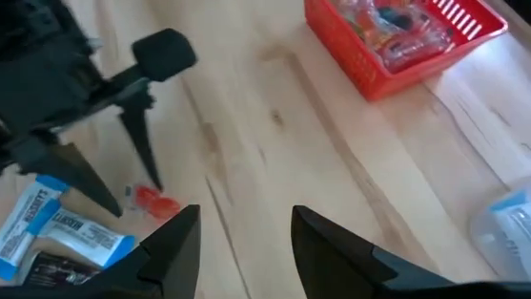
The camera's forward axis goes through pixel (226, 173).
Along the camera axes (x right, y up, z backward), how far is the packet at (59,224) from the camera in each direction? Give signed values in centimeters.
(-13.9, -4.7, -26.1)

